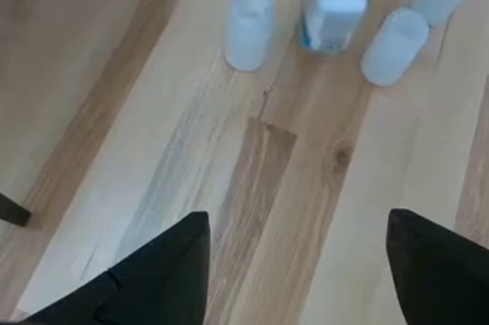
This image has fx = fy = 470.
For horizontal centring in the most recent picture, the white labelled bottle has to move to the left.
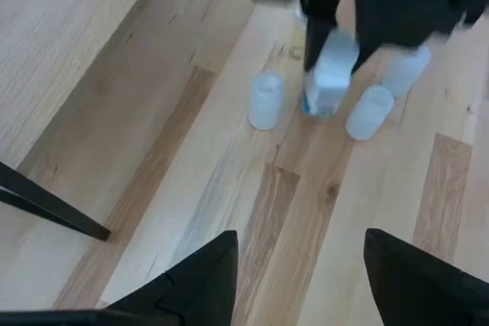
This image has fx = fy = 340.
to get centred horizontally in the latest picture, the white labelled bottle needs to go left.
